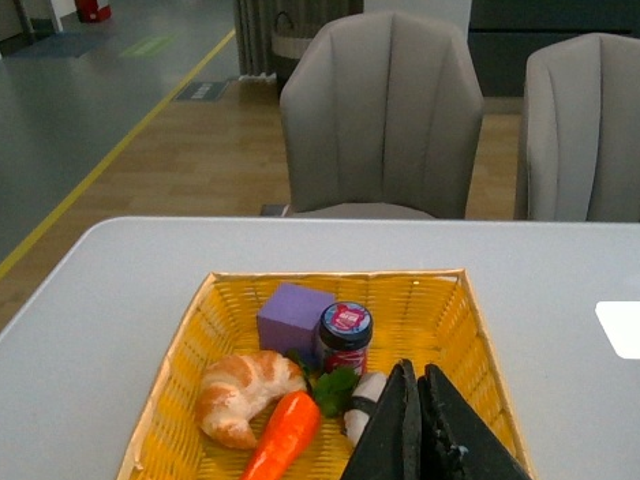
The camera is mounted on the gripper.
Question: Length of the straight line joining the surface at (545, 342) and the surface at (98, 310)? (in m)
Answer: 0.517 m.

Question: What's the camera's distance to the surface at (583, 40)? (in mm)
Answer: 1048 mm.

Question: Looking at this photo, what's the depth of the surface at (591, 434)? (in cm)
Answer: 46.5 cm.

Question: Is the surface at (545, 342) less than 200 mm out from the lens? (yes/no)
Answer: No.

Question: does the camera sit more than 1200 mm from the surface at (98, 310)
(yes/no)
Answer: No.

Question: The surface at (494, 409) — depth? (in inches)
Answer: 16.6 in.

